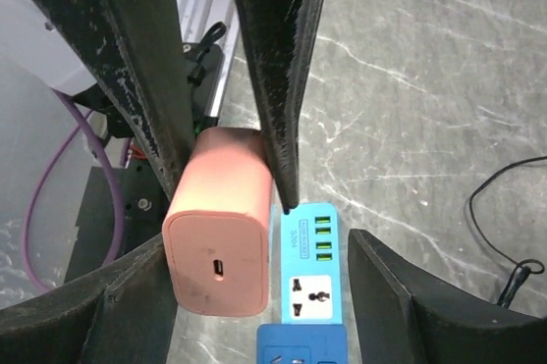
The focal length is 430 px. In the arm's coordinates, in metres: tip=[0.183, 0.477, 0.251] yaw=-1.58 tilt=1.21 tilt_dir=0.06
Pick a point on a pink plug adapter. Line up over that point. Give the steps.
Pink plug adapter: at (216, 224)
Going straight down, the gripper lands at: (267, 238)
Offset right in the image: about -0.002 m
Offset up in the image: about -0.006 m, ignoring height (the point only appears above the landing spot because of the viewpoint)
Image right, in the arm's axes = (cos(yaw), sin(yaw)) = (cos(-1.58), sin(-1.58)) = (-0.009, -1.000)
Image up, in the arm's axes = (-sin(yaw), cos(yaw)) = (1.000, -0.009)
Move = offset right * image right + offset up * image up = -0.002 * (-0.009, -1.000) + (-0.006) * (1.000, -0.009) = (-0.006, 0.002) m
New position = tip + move = (0.183, 0.477) + (-0.006, 0.002) = (0.177, 0.479) m
Distance to move = sqrt((-0.006)^2 + 0.002^2) = 0.006 m
Already lined up (within 0.02 m)? 0.006 < 0.02, so yes
